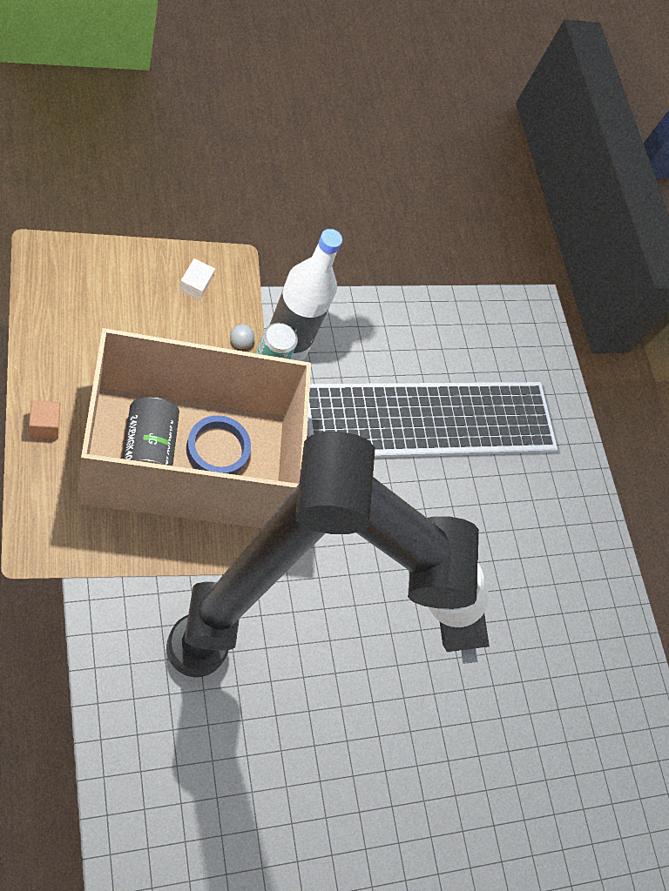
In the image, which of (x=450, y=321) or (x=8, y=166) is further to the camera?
(x=8, y=166)

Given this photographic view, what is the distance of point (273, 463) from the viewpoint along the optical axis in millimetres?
1592

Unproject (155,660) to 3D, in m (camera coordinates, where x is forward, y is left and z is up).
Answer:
(1.424, 0.250, -0.301)

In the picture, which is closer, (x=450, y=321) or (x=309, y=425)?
(x=309, y=425)

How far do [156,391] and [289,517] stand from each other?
0.69 metres

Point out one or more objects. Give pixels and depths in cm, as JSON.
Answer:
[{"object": "can", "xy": [152, 431], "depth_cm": 148.1}]

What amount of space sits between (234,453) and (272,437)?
2.68 inches

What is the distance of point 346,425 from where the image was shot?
5.387ft

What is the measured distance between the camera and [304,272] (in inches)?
58.59

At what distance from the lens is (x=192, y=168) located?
271.6cm

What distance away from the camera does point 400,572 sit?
157.4 centimetres

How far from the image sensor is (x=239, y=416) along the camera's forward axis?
1611mm

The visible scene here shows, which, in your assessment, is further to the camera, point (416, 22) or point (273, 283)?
point (416, 22)

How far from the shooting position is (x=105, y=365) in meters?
1.51

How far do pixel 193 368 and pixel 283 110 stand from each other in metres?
1.61

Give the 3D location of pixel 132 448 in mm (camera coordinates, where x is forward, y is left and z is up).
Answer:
(1472, 291, -4)

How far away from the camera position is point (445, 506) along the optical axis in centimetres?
164.3

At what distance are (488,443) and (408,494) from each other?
0.560 feet
